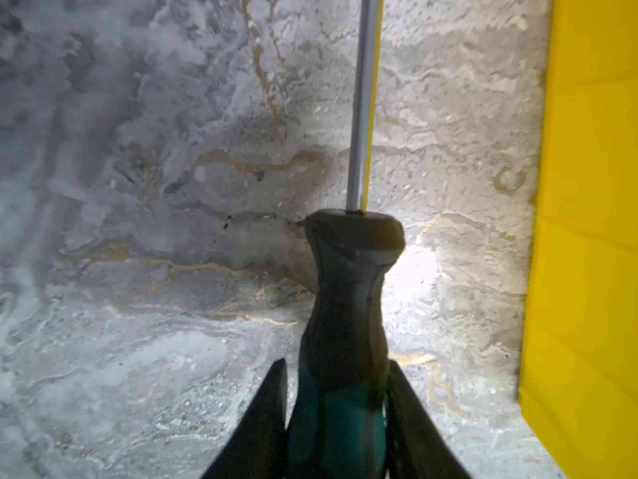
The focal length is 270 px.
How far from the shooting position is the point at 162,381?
0.131 meters

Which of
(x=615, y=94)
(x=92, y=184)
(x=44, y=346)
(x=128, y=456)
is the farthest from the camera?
(x=128, y=456)

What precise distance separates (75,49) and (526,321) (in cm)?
20.8

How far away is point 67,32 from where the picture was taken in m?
0.088

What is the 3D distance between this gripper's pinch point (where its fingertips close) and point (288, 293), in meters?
0.040

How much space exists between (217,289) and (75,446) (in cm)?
10.5

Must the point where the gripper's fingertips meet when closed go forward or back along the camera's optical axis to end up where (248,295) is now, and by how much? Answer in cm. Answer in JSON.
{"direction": "forward", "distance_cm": 2.3}

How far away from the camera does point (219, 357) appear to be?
128mm

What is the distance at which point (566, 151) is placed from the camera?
89 mm

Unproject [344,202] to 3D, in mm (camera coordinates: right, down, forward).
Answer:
(11, -14, 107)

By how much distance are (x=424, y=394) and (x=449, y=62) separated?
0.146 meters

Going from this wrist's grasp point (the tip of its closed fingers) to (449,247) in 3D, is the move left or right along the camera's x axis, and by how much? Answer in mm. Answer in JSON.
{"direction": "right", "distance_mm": 51}

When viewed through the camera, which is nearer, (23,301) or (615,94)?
(615,94)

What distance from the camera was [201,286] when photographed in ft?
0.383

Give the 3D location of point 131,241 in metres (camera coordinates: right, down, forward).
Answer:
(-0.072, 0.001, 0.110)

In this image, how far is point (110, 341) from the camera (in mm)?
123

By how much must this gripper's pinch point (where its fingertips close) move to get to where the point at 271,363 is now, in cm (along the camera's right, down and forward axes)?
(-2.9, 0.7, 3.5)

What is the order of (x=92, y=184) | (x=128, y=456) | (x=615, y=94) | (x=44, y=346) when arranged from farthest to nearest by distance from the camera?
(x=128, y=456)
(x=44, y=346)
(x=92, y=184)
(x=615, y=94)

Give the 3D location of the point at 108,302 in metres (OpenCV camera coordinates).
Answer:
(-0.085, 0.024, 0.118)

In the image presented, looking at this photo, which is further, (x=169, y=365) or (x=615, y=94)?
(x=169, y=365)

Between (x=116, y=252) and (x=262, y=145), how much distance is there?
0.069m

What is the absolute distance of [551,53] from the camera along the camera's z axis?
0.088 m

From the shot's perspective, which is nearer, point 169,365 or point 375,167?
point 375,167

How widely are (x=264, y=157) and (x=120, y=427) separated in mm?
138

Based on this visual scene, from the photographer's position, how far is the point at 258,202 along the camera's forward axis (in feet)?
0.349

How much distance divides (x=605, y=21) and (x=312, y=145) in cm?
9.6

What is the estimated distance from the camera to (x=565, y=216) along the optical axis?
0.093 metres
